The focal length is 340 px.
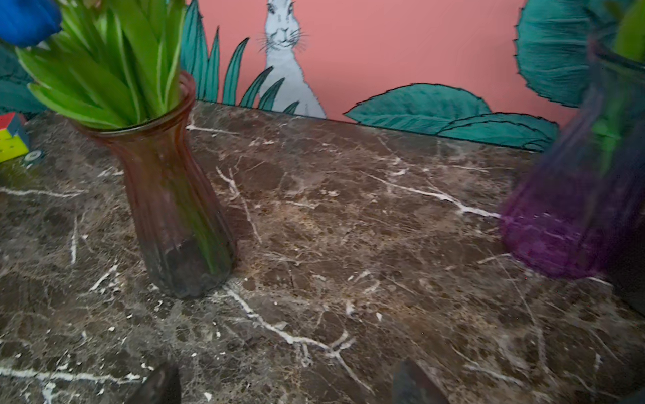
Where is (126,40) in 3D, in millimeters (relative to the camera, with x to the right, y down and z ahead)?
(-137, -105, 214)

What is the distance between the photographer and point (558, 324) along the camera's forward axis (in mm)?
371

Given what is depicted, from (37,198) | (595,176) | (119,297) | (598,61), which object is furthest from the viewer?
(37,198)

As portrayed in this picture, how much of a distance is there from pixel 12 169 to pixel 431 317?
68.5 cm

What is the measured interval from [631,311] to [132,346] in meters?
0.51

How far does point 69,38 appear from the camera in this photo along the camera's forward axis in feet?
0.61

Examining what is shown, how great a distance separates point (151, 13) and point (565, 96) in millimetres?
569

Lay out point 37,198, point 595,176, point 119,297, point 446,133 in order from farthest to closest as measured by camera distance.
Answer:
point 446,133 → point 37,198 → point 119,297 → point 595,176

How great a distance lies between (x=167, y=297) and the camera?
1.228 ft

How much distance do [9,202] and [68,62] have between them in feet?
1.45

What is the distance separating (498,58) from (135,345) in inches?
23.39

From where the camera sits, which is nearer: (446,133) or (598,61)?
(598,61)

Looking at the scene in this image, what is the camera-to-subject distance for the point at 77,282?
0.38 m

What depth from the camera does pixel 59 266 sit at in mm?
397

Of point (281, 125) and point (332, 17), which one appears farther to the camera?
point (281, 125)

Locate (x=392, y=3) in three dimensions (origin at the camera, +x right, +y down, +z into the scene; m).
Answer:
(0.102, -0.279, 0.508)

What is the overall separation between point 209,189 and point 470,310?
294mm

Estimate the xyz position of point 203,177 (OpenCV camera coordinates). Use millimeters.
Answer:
(-117, -22, 316)

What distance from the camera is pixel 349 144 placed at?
566mm

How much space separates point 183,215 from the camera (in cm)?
29.8

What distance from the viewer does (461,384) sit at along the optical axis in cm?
33.0

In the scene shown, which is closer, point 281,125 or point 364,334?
point 364,334

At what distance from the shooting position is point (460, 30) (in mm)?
511
